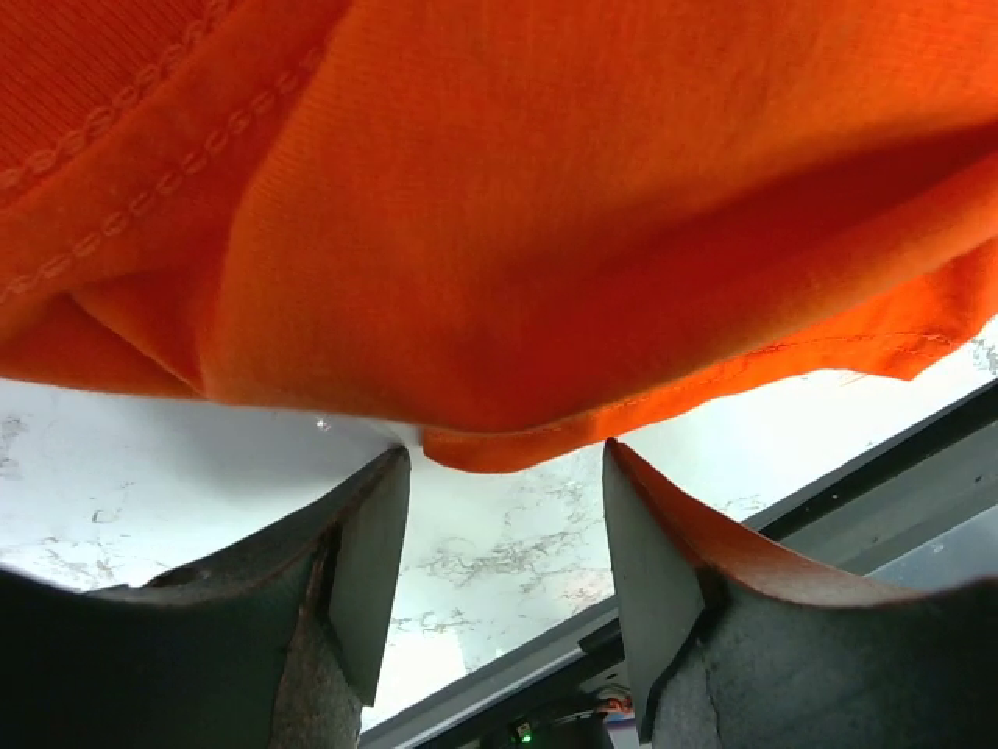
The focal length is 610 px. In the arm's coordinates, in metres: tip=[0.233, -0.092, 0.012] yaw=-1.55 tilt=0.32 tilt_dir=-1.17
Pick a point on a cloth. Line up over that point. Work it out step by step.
Cloth: at (524, 230)
Spot straight below the gripper: (501, 453)
Offset right in the image: about -0.010 m (measured in the arm's xy plane; from this camera angle, the point appears right of the landing spot)
Offset up in the image: about 0.088 m
Image right, in the arm's axes = (cos(yaw), sin(yaw)) = (cos(-1.55), sin(-1.55)) = (0.021, -1.000)
Image up, in the arm's axes = (-sin(yaw), cos(yaw)) = (1.000, 0.021)
Move = offset right * image right + offset up * image up = -0.010 * (0.021, -1.000) + 0.088 * (1.000, 0.021) = (0.088, 0.012) m
Goal = tip + move = (0.233, -0.092) + (0.088, 0.012) = (0.321, -0.080) m
Distance to move = sqrt(0.088^2 + 0.012^2) = 0.089 m
Lined up already (within 0.02 m)? 0.089 >= 0.02, so no
